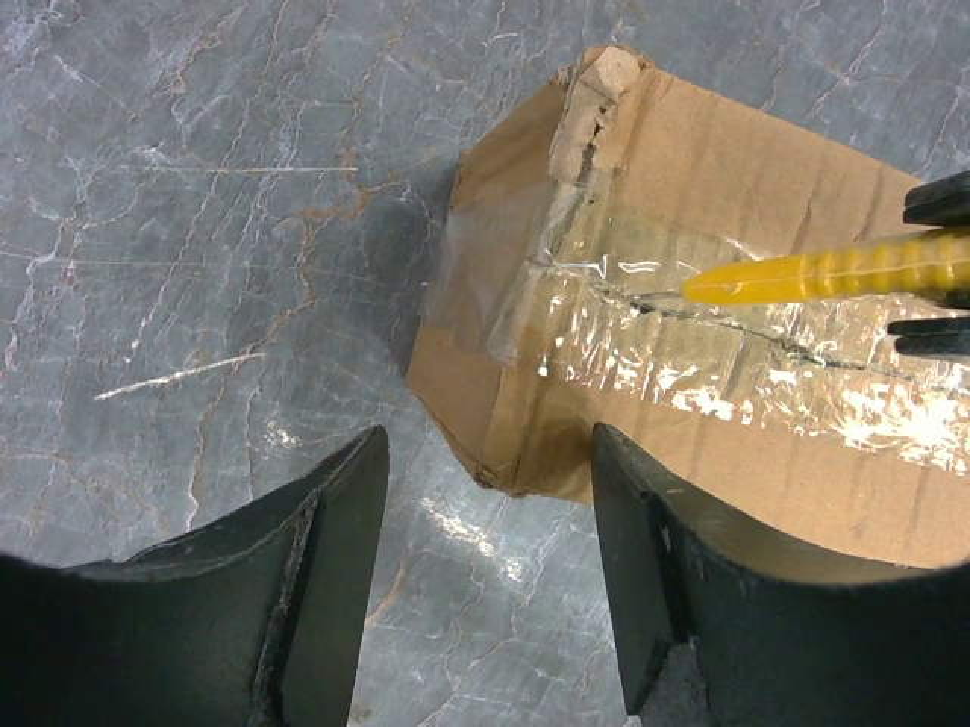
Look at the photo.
The forward offset of the box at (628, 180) from the gripper's fingertips along the tool axis is 4.5 centimetres.
The left-right offset of the box with respect to the end effector is 3.4 centimetres to the right.
